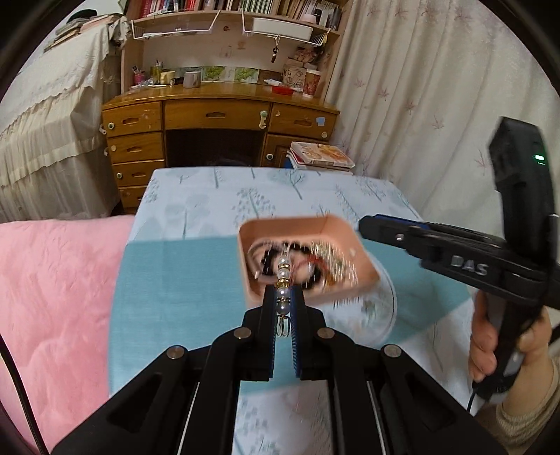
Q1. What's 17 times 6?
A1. 102

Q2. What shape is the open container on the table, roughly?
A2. Rectangular

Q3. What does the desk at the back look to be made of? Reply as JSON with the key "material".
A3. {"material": "wood"}

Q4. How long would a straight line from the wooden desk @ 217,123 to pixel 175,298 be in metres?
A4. Approximately 0.870 meters.

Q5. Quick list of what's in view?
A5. A patterned table with an open container of small items, a wooden desk with shelves of books, curtains, a black gripper, a black handheld device and a person's hand.

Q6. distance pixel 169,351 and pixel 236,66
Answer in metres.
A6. Approximately 1.520 meters.

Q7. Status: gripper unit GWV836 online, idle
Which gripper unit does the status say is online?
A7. GWV836

